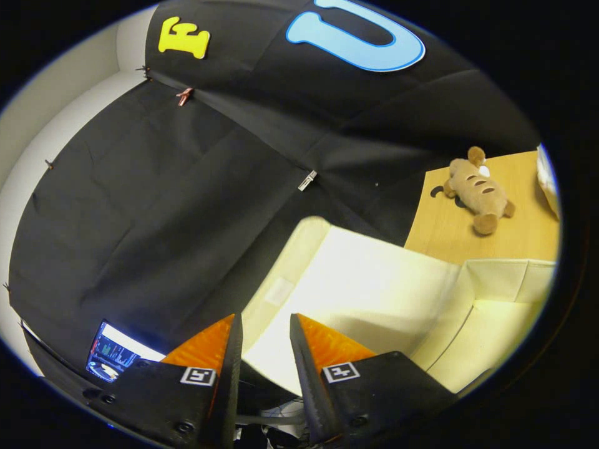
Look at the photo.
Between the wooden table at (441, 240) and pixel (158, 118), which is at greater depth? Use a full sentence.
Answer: Looking at the wooden table at (441, 240) and pixel (158, 118), the one further back is pixel (158, 118).
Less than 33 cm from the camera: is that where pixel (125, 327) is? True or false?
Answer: false
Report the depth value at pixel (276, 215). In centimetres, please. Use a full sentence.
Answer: Looking through the camera, pixel (276, 215) is about 74.9 cm away.
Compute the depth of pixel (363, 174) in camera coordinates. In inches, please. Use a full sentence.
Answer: The camera is separated from pixel (363, 174) by 30.7 in.
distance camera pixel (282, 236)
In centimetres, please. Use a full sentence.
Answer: The z-distance from the camera to pixel (282, 236) is 74.6 cm.
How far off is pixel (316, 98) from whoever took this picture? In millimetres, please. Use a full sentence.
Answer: In this image, the depth of pixel (316, 98) is roughly 561 mm.
